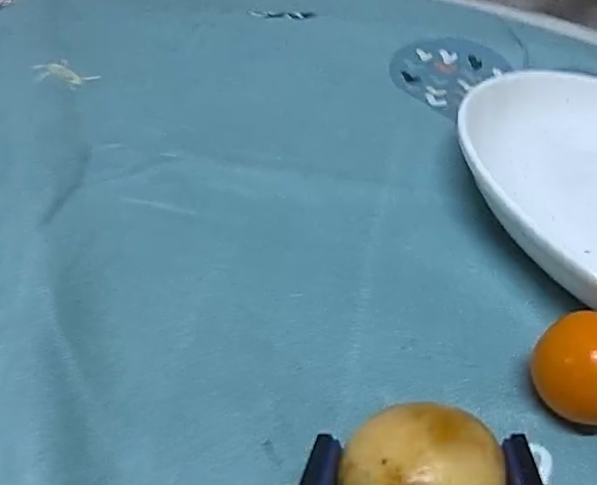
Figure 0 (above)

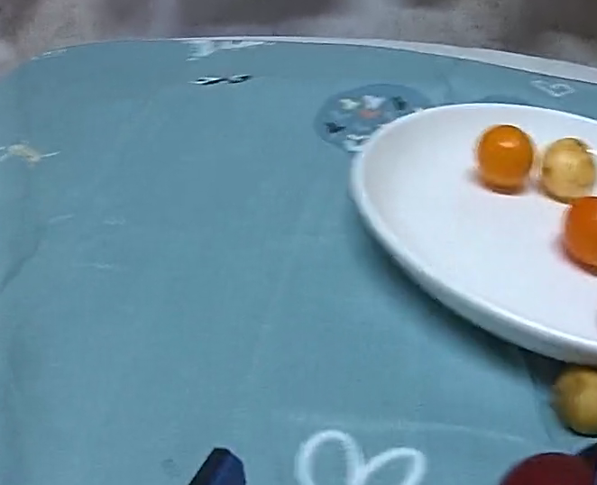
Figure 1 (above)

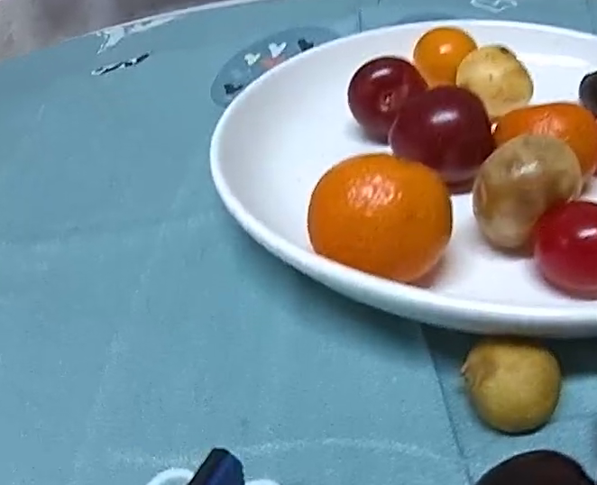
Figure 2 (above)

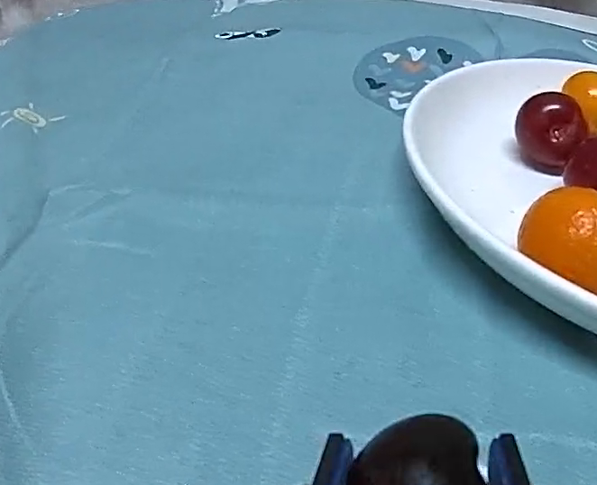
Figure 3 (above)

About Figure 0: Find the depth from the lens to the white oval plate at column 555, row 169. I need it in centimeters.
27.8
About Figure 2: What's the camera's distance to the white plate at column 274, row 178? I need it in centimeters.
23.6
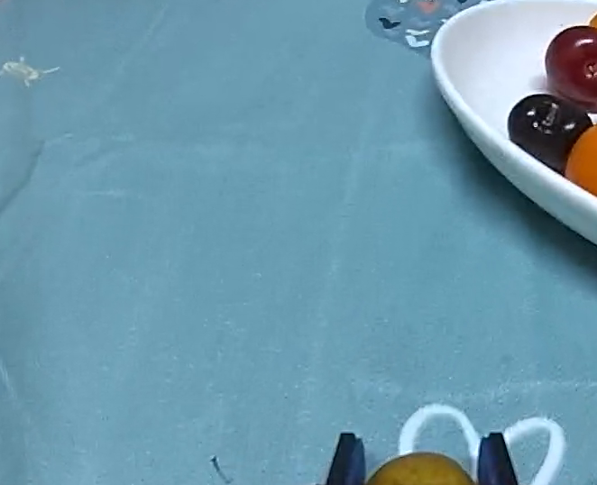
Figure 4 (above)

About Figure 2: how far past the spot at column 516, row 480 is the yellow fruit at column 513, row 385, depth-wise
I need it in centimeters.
2.2
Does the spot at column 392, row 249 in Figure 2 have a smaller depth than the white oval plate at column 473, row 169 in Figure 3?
yes
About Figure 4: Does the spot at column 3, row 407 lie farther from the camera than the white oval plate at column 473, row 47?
no
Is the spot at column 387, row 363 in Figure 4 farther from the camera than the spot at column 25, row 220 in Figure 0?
no
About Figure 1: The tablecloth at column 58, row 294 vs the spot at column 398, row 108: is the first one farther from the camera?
no
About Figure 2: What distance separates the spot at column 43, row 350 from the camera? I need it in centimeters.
19.5
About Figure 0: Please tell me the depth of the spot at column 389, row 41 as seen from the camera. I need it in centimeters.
40.1
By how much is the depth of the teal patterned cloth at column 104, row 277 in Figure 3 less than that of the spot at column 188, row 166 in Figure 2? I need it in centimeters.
6.3
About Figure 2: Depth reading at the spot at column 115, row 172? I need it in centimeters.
29.0
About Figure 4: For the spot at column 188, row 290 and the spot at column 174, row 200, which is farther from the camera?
spot at column 174, row 200
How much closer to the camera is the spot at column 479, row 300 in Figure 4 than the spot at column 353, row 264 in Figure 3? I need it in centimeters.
5.6
